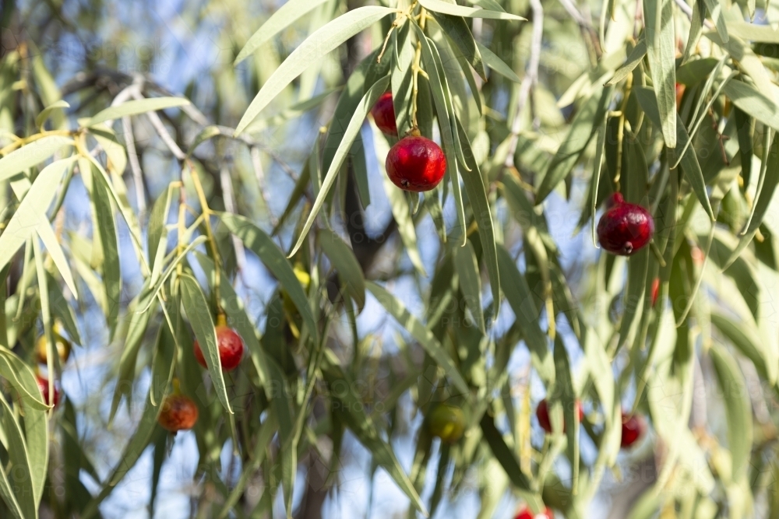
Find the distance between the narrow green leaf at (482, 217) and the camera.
0.432 m.

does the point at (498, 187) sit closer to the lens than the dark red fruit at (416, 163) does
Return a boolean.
False

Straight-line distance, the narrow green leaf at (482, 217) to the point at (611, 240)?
0.063 m.

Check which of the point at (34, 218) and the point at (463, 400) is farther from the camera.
The point at (463, 400).

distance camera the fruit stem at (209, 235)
0.509 m.

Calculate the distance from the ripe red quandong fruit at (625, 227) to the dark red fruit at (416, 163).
0.096 m.

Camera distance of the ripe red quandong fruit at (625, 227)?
0.462 m.

